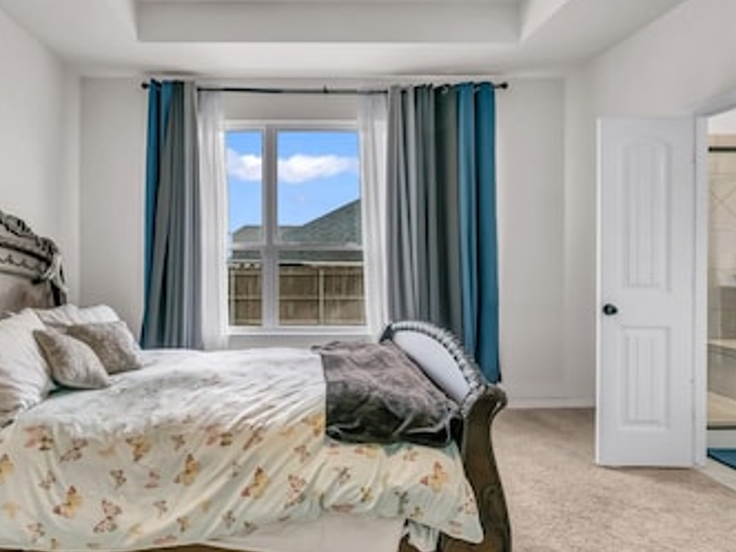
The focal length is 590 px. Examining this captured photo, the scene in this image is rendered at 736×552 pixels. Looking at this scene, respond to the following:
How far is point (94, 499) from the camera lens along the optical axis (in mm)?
1781

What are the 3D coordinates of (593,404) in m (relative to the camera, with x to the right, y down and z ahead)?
(1.67, 0.98, 4.77)

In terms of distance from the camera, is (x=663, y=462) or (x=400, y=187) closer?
(x=663, y=462)

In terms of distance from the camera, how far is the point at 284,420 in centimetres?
195

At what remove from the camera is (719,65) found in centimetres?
336

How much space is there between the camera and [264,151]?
447 centimetres

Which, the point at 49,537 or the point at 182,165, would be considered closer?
the point at 49,537

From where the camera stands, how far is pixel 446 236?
14.7ft

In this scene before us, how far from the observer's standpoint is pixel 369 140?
4467 mm

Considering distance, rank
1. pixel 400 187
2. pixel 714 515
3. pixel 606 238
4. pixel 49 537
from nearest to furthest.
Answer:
pixel 49 537
pixel 714 515
pixel 606 238
pixel 400 187

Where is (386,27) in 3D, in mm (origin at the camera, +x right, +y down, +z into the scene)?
(90, -1595, 3826)

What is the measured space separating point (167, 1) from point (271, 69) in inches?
34.4

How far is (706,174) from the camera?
12.0ft

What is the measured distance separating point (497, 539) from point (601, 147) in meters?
2.47

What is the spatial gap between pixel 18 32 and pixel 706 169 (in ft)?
13.5

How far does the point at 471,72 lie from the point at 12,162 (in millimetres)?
3245

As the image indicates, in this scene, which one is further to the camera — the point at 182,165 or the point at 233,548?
the point at 182,165

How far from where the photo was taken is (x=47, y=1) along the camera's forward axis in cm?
301

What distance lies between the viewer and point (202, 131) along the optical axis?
13.9 feet

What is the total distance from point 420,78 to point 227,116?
58.4 inches

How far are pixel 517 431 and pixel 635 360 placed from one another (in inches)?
36.2

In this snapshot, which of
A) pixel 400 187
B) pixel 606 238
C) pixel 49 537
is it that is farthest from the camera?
pixel 400 187

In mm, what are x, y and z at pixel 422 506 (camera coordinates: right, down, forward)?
(156, 726, 1888)
